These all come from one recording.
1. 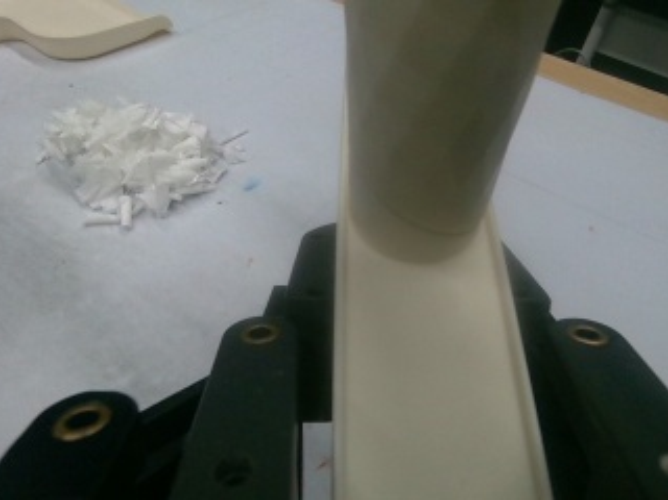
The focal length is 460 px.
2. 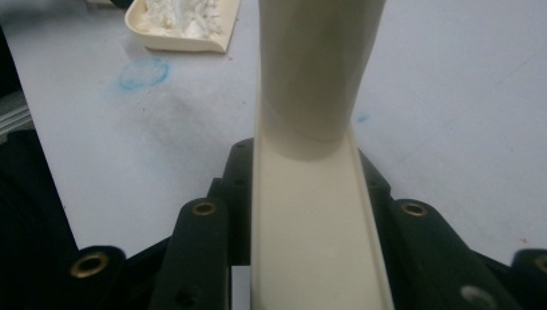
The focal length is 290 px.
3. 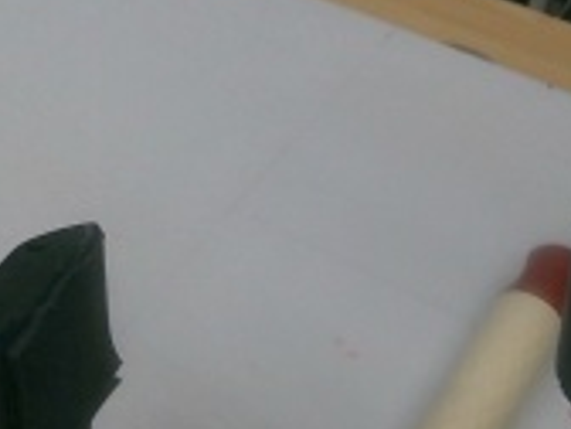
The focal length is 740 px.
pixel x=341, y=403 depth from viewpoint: 22.5 centimetres.
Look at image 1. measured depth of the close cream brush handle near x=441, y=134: 6.8 centimetres.
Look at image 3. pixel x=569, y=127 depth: 33.0 centimetres.
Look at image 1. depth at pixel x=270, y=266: 23.9 centimetres.
